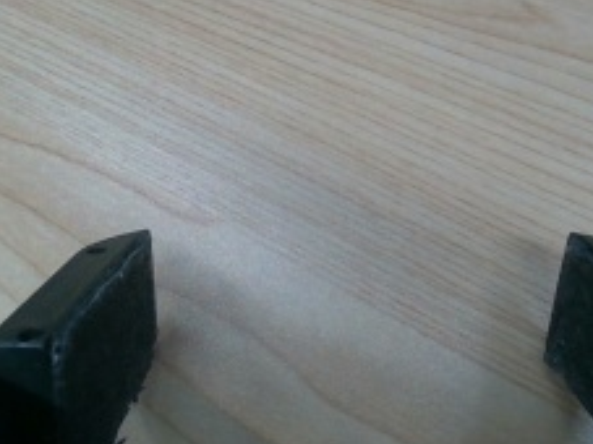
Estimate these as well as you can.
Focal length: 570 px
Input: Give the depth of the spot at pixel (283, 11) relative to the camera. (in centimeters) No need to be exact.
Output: 15
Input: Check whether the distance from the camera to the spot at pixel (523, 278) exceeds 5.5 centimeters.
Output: Yes.
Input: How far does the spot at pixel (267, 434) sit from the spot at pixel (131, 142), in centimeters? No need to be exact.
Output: 7
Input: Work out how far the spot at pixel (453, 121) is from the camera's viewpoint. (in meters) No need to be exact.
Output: 0.13
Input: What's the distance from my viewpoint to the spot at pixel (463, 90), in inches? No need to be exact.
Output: 5
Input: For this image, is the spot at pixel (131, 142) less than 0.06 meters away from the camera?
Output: No.
